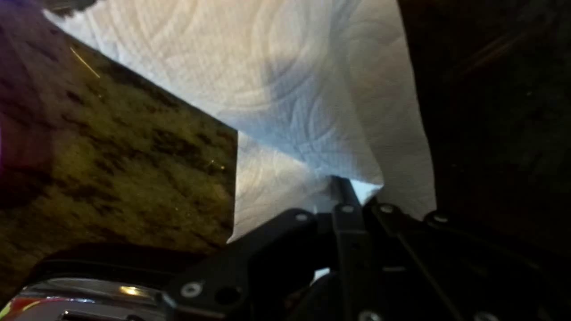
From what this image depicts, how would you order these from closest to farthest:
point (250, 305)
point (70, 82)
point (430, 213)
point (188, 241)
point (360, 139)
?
point (250, 305), point (430, 213), point (360, 139), point (70, 82), point (188, 241)

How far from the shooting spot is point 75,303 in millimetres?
193

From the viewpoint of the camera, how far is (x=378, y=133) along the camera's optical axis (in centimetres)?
15.9

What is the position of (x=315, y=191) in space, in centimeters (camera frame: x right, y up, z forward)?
(1.5, -1.6, 17.1)

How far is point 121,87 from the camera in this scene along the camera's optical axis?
6.69 inches

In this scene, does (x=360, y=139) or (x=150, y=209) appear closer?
(x=360, y=139)

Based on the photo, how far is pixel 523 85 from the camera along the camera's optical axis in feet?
0.43

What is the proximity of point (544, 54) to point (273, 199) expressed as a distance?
0.13 m

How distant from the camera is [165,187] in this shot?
20.0 cm

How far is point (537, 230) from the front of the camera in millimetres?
165

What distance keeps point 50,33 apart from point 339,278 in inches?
7.00

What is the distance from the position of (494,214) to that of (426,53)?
0.09 m

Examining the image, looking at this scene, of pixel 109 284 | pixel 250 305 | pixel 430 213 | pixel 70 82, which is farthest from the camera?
pixel 109 284

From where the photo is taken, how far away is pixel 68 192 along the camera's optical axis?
0.22m

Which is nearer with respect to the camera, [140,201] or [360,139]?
[360,139]

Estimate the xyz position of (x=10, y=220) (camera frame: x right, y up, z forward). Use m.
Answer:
(-0.210, -0.044, 0.249)

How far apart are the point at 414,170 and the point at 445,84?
4.4 cm

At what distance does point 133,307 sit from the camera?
188 millimetres

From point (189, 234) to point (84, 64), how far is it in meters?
0.12

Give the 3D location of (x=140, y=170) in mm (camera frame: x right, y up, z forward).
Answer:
(-89, -5, 197)

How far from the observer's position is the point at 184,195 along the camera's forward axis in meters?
0.20

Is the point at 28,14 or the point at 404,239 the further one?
the point at 28,14

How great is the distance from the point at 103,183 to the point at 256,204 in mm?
105
